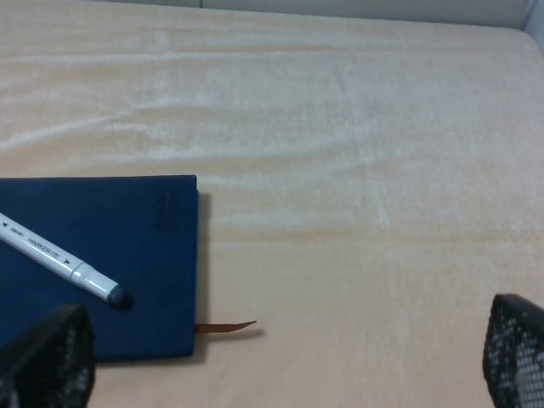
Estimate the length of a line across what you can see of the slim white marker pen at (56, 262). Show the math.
Actual size ≈ 1.6 cm
Edge pixels: (52, 271), (64, 251)
Size in the image = sqrt((64 - 52)^2 + (271 - 251)^2) = 23 px
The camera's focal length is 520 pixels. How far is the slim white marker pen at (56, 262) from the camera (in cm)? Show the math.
Distance from the camera = focal length * actual size / size in the image = 520 * 1.6 / 23 = 36.2 cm
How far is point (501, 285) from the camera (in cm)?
41.4
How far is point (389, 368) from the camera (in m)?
0.366
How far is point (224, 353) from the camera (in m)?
0.365
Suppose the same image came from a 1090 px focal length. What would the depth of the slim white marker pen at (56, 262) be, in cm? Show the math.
Distance from the camera = focal length * actual size / size in the image = 1090 * 1.6 / 23 = 75.8 cm
